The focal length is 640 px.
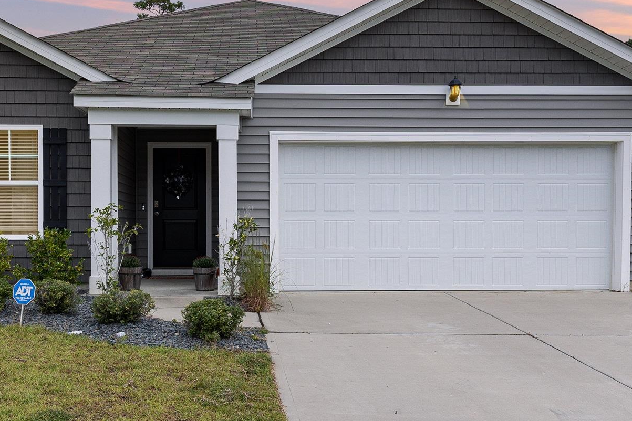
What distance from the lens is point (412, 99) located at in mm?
9005

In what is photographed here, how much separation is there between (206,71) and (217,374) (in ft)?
18.2

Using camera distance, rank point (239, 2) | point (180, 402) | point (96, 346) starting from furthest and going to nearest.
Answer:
1. point (239, 2)
2. point (96, 346)
3. point (180, 402)

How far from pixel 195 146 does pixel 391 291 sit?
13.3 feet

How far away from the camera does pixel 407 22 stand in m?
9.00

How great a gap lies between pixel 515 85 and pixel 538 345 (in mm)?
4317

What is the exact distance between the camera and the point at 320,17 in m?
12.9

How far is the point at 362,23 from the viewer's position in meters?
8.72

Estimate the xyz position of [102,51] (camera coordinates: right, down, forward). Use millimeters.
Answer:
(-3417, -2548, 9936)

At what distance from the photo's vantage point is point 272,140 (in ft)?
28.5

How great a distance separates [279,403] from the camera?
13.8 ft

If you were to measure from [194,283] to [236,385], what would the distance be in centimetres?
492

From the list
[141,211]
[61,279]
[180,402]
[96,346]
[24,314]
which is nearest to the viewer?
[180,402]

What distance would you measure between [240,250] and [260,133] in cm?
173

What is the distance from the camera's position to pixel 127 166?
9.65m

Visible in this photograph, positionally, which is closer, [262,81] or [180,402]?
[180,402]

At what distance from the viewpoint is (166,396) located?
13.6ft

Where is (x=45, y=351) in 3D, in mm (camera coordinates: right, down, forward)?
(-2256, 1182, 5137)

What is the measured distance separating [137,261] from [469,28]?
18.5 feet

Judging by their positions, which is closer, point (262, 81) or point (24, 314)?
point (24, 314)

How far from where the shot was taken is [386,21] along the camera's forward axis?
893 centimetres

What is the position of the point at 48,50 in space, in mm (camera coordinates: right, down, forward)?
(-3536, -2119, 8134)

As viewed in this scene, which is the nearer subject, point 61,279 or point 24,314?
point 24,314
